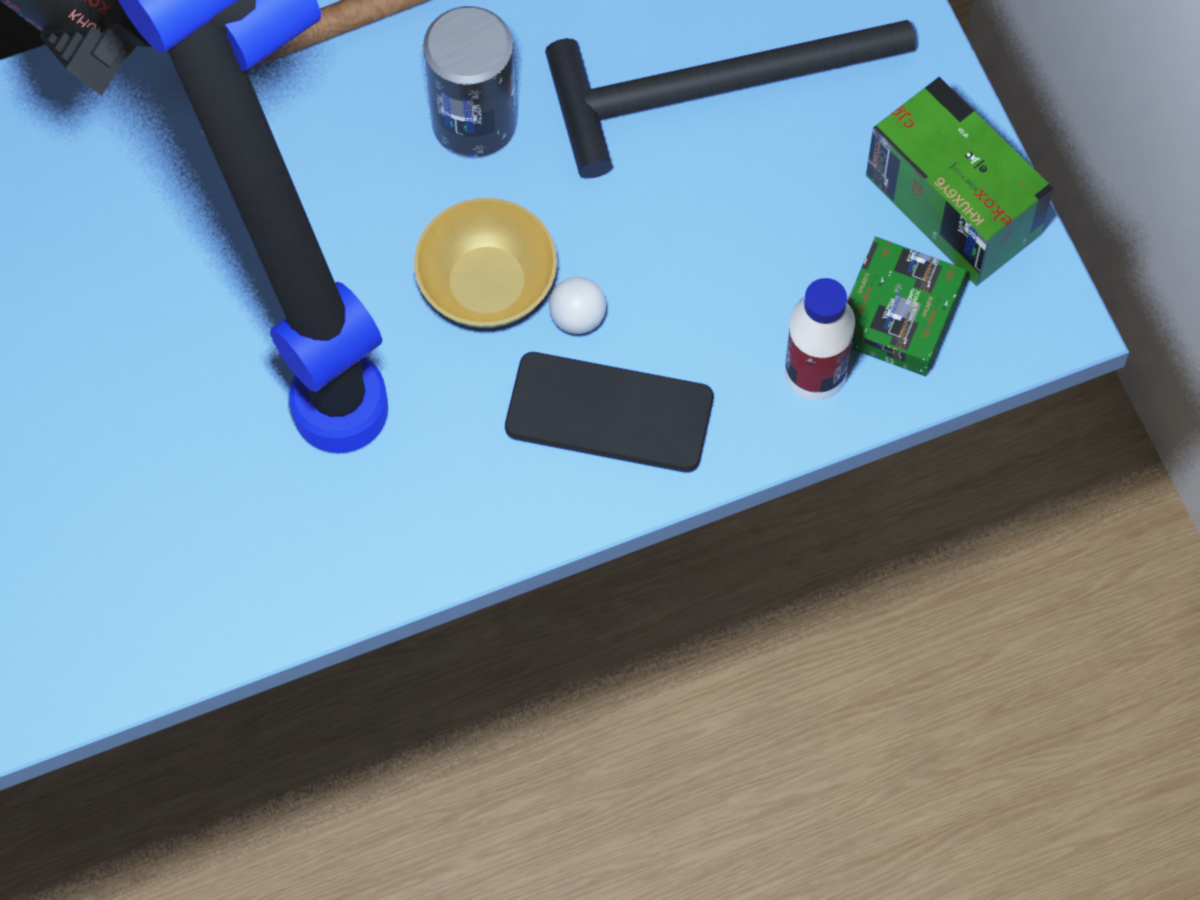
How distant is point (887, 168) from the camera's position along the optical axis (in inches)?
93.87

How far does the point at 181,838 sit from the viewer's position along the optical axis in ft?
9.367

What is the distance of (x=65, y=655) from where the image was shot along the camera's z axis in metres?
2.279

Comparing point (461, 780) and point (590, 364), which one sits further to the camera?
point (461, 780)

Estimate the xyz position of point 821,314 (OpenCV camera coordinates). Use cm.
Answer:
(15.6, -9.6, 224.0)

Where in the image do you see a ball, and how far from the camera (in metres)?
(577,305), 2.342 metres

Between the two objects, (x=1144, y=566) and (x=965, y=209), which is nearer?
(x=965, y=209)

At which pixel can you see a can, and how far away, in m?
[471, 81], 2.327 m

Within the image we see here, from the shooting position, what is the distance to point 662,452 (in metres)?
2.330

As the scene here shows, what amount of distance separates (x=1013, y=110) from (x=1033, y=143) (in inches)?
1.73

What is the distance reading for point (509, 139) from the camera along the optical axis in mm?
2435

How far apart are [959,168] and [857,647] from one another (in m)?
0.700

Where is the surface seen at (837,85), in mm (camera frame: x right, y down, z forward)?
(184, -282, 2460)

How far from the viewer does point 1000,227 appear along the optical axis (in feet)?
7.623

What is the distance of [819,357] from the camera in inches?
89.94

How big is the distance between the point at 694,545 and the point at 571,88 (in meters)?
0.656

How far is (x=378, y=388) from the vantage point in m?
2.322

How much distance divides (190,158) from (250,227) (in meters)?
0.338
